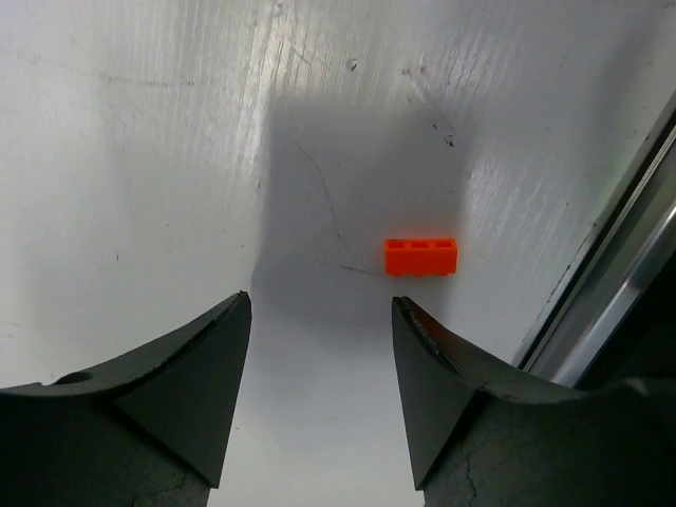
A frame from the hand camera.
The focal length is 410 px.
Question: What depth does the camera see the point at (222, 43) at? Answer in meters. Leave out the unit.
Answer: 0.12

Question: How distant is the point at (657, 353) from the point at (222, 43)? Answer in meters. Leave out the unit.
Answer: 0.18

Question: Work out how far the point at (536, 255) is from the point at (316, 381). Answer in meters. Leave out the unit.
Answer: 0.10

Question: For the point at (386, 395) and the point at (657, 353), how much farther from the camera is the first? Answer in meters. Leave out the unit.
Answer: 0.03

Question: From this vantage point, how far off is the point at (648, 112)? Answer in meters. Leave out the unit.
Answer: 0.12

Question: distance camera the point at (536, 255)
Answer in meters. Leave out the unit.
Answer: 0.14

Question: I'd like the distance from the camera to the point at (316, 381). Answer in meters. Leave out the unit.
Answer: 0.18

